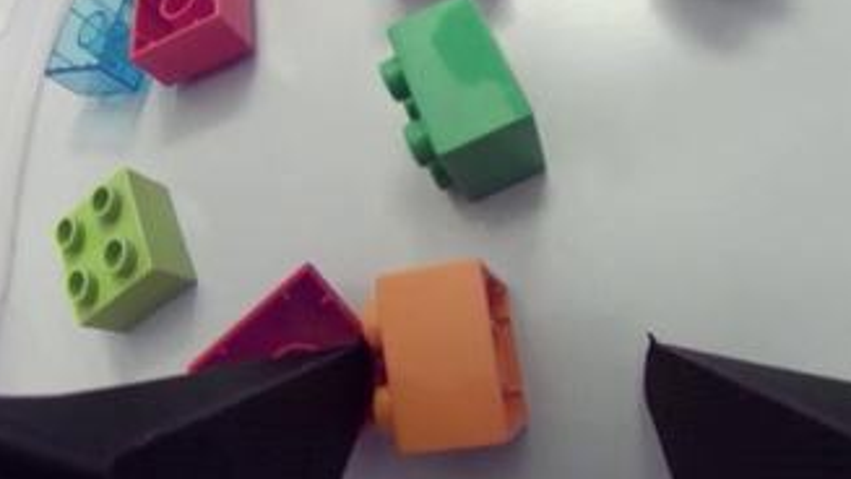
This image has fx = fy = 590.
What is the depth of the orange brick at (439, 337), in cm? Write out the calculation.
Physical size ≈ 3.0 cm
Edge pixels: (431, 266), (454, 452)
Apparent size = √((454 − 431)² + (452 − 266)²) = 187 px
Distance = focal length × physical size ÷ apparent size = 590 × 3.0 ÷ 187 = 9.5 cm
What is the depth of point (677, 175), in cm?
13.0
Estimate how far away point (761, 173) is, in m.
0.127
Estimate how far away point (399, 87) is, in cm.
11.7
